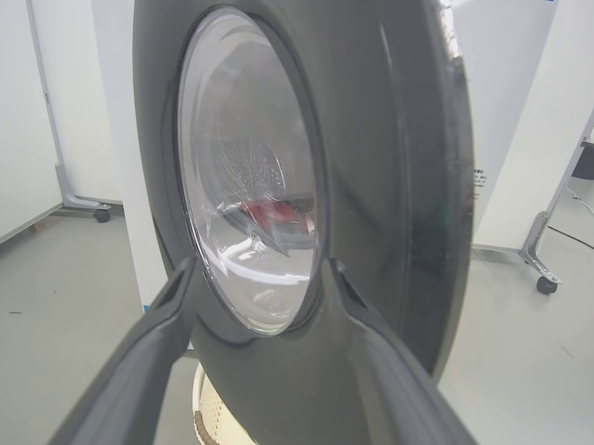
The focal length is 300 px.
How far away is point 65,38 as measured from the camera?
946 mm

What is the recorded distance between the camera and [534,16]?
0.386 meters

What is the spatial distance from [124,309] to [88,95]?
0.794m

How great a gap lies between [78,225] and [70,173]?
213 millimetres

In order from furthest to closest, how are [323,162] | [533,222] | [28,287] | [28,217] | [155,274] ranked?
[533,222]
[28,217]
[28,287]
[155,274]
[323,162]

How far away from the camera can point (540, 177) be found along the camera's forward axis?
1089 mm

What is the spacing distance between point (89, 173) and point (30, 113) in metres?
0.285

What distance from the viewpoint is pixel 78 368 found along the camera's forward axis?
0.583m

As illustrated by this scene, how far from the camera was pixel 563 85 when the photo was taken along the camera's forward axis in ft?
3.127

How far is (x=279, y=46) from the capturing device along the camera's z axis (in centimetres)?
14.9

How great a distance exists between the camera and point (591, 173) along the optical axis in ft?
9.558

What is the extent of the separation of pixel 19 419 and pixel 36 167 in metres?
0.880

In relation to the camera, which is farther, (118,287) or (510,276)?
(510,276)

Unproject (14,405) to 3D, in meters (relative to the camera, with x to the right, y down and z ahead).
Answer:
(-0.539, 0.350, 0.488)

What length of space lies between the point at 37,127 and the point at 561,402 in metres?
1.707

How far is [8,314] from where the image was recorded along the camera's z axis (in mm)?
686

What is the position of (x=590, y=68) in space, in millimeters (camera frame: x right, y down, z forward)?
(849, -449, 928)

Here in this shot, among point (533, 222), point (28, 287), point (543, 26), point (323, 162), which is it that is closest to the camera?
point (323, 162)

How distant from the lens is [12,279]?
2.676ft

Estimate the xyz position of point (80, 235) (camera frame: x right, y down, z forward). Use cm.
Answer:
(-84.9, 5.0, 109.9)

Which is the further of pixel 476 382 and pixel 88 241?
pixel 88 241

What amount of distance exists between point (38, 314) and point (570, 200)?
3.046 m

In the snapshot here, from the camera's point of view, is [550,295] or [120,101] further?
[550,295]
